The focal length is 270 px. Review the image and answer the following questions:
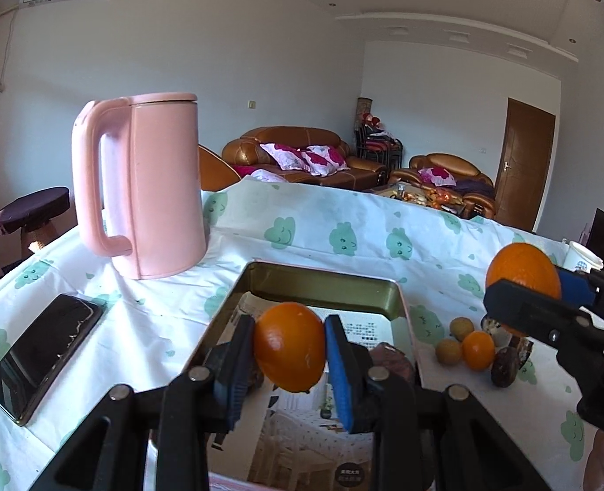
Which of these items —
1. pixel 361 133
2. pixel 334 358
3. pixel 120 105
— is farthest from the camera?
pixel 361 133

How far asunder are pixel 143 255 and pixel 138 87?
7.342 feet

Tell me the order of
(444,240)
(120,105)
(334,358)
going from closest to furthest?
(334,358), (120,105), (444,240)

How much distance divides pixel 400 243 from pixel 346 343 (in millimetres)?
347

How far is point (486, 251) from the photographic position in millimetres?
408

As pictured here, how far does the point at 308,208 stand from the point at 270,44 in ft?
10.141

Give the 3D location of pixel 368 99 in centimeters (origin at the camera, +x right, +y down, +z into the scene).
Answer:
(118.3, -256.4, 415.5)

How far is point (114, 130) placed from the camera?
19.9cm

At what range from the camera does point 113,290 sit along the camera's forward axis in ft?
0.805

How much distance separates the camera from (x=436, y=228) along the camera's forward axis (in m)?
0.422

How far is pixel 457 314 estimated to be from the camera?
0.275 meters

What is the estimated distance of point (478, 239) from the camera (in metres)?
0.411

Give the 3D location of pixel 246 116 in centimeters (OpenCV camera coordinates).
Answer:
(-58.8, -141.2, 264.9)

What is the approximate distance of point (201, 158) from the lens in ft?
3.877

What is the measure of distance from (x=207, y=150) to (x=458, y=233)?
3.940 ft

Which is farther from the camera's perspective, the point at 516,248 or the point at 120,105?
the point at 120,105

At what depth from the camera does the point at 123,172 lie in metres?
0.227

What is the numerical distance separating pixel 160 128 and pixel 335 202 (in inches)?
11.56

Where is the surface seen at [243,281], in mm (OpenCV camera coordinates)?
(-54, 34, 245)

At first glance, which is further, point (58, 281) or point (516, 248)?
point (58, 281)

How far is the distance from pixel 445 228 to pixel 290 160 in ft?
7.102

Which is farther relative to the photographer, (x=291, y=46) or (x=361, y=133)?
(x=361, y=133)

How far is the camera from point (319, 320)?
0.116 metres
